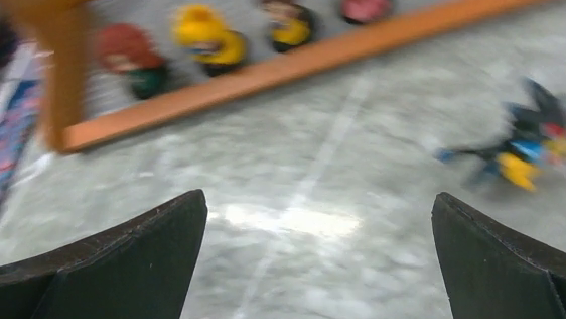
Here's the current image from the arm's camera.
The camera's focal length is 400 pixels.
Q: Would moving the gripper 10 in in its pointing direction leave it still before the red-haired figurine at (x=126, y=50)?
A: Nope.
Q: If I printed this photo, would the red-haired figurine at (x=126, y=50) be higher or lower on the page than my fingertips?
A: Higher.
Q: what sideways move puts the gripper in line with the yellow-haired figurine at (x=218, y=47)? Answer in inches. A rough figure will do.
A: Left 3 in.
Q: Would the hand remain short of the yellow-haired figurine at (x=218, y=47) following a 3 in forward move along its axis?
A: Yep.
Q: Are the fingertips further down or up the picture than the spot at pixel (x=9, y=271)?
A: Up.
